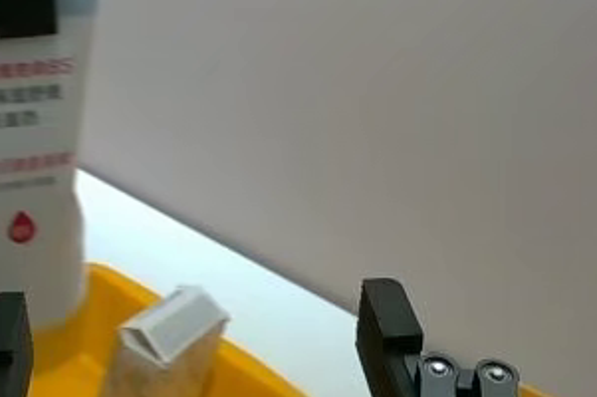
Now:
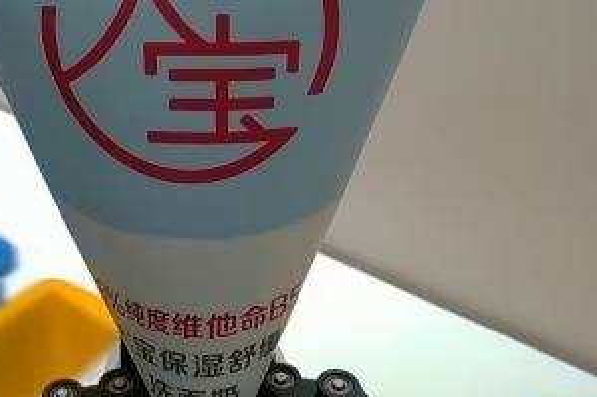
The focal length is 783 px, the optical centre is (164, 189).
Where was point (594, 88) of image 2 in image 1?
[539, 159]
